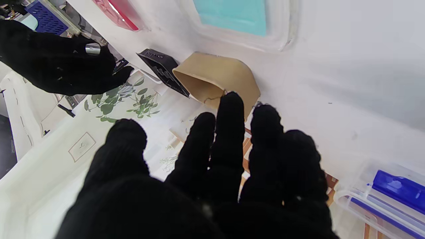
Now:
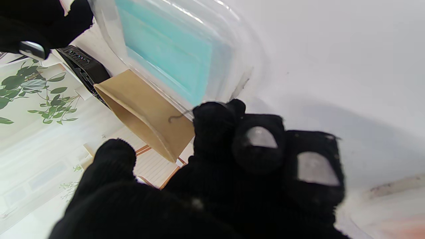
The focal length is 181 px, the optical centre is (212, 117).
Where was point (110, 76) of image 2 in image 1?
[178, 64]
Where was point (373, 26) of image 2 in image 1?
out of view
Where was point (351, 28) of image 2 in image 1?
out of view
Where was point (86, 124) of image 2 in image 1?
[167, 113]
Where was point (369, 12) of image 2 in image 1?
out of view
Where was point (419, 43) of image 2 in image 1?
out of view
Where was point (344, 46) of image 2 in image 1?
out of view
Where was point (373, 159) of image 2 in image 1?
out of view
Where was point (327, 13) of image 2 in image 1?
out of view
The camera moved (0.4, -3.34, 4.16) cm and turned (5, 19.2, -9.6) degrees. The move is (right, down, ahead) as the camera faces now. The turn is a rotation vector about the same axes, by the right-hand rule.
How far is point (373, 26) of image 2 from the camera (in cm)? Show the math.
In image 1: out of view, so can't triangulate
Depth by eye ≈ 7.7 cm
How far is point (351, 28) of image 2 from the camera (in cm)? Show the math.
In image 1: out of view, so can't triangulate
Depth by eye ≈ 8.3 cm
